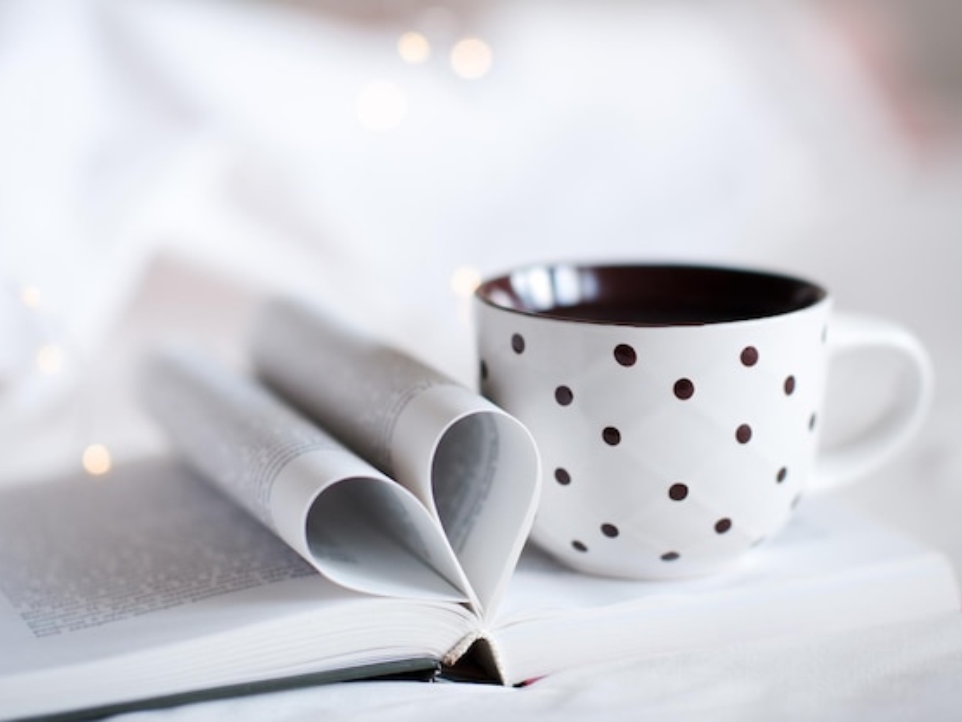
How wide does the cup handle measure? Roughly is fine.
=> approx. 3 centimetres
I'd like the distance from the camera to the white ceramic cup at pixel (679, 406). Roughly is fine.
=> approx. 49 centimetres
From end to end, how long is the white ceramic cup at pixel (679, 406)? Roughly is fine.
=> approx. 12 centimetres
